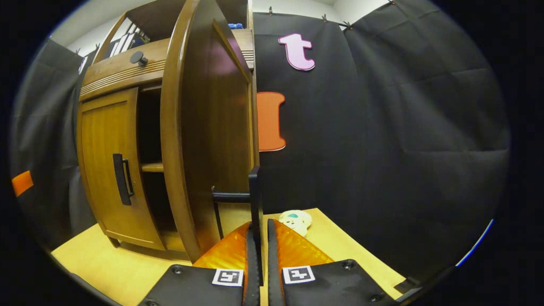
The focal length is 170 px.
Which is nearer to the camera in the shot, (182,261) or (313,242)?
(182,261)

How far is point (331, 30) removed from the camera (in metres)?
0.82

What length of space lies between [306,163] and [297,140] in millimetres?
143

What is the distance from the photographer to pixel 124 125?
12.26 inches

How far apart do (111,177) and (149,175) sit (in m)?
0.13

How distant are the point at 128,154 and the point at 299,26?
1.18 m

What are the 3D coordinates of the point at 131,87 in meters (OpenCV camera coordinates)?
(-0.365, -0.195, 0.299)

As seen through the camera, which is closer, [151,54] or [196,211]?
[196,211]

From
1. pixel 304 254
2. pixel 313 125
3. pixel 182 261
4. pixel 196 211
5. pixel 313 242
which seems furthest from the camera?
pixel 313 125

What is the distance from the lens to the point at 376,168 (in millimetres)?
842

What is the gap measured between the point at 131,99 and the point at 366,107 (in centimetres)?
110.0

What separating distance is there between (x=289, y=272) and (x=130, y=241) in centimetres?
59.7

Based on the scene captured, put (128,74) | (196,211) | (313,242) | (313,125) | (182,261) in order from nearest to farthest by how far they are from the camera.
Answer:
(196,211) < (128,74) < (182,261) < (313,242) < (313,125)

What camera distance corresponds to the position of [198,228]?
0.11 metres

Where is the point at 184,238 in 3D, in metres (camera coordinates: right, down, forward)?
(-0.064, 0.075, 0.102)

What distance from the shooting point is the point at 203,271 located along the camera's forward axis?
5.8cm

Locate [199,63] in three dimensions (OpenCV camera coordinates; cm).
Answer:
(-5.9, -8.6, 11.5)

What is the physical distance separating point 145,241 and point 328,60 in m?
1.30

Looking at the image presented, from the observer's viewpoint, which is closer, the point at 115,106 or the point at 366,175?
the point at 115,106

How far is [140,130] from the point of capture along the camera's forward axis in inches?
13.52

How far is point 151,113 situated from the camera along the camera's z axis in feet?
1.35

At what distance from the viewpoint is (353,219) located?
3.064 feet

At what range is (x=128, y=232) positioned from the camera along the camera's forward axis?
0.34m
